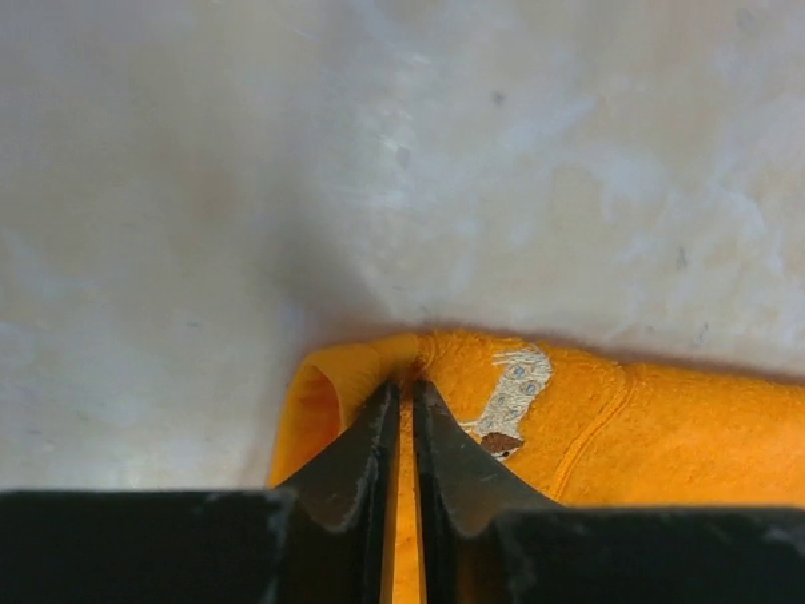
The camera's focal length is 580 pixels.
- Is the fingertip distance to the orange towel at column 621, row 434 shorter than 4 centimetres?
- No
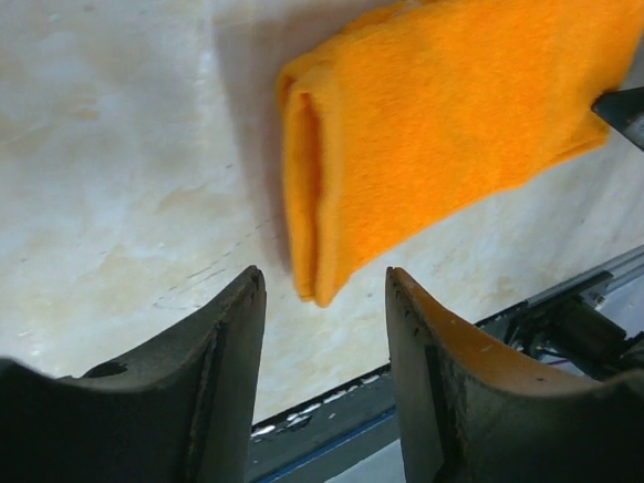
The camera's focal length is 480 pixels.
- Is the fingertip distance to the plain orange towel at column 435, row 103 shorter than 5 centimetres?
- No
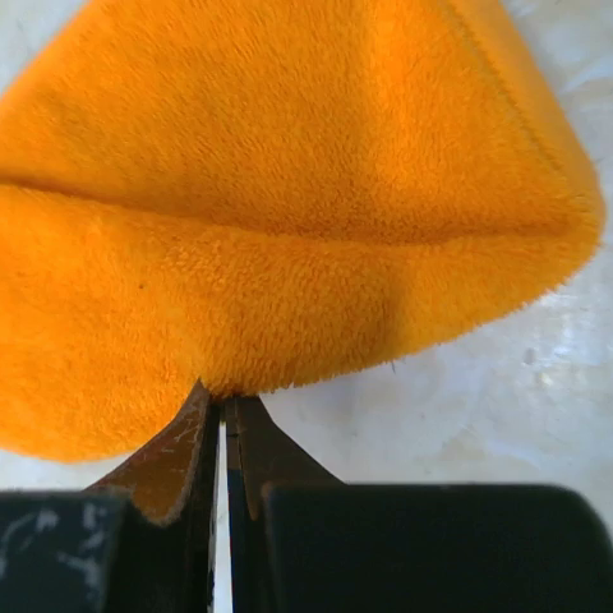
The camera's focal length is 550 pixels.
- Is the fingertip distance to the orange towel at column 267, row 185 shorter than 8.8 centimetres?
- Yes
